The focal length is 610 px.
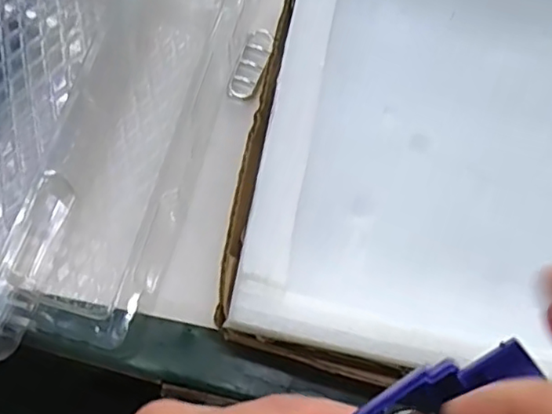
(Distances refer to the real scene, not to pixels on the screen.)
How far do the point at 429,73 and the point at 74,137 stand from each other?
205 millimetres

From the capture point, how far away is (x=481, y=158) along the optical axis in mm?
344

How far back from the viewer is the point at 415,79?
34.9 cm

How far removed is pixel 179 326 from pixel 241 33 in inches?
7.45

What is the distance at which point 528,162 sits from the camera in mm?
346

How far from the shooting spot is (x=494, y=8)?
374 mm

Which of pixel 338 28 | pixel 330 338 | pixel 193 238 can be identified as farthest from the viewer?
pixel 193 238

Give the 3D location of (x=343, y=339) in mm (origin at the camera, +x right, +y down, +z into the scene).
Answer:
(30, 59, 277)

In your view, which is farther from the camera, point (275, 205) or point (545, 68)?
point (545, 68)

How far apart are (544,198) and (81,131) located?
26.3 centimetres

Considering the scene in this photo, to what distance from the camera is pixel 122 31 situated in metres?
0.363

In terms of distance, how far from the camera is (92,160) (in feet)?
1.176

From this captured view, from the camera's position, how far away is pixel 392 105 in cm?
34.1

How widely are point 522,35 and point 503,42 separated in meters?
0.014

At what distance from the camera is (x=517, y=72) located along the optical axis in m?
0.362

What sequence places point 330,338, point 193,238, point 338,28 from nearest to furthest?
point 330,338, point 338,28, point 193,238

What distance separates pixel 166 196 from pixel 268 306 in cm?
11.5

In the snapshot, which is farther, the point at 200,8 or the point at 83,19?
the point at 200,8

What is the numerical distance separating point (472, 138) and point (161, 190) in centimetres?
18.1

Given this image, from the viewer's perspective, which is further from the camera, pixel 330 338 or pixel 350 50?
pixel 350 50

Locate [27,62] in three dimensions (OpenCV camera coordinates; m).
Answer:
(-0.137, -0.079, 0.336)

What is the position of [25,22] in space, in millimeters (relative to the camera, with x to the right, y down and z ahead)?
(-140, -103, 341)

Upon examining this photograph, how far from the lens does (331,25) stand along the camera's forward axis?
1.083ft
